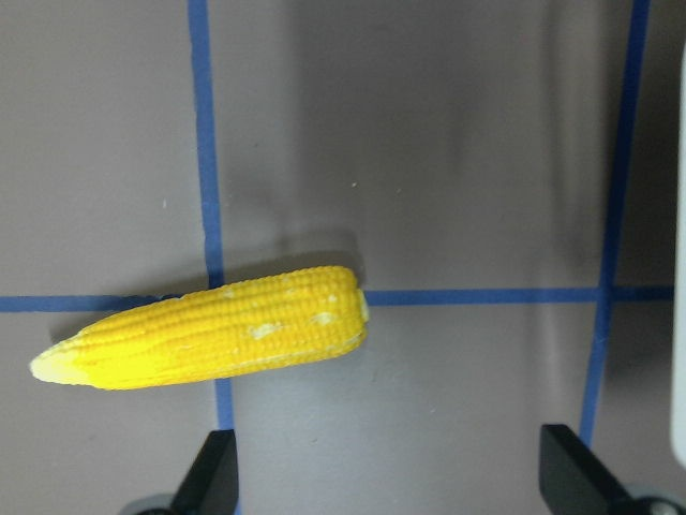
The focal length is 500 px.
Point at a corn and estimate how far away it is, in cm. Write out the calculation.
Location: (306, 315)
Edges: (31, 370), (365, 304)
Span in pixels = √((365 - 31)² + (370 - 304)²) = 340 px
Physical span ≈ 18.7 cm
Depth = focal length · physical span / span in pixels = 500 · 18.7 / 340 = 27.5 cm
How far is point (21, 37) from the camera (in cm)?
25.5
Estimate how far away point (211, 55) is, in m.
0.264
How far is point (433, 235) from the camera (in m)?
0.297
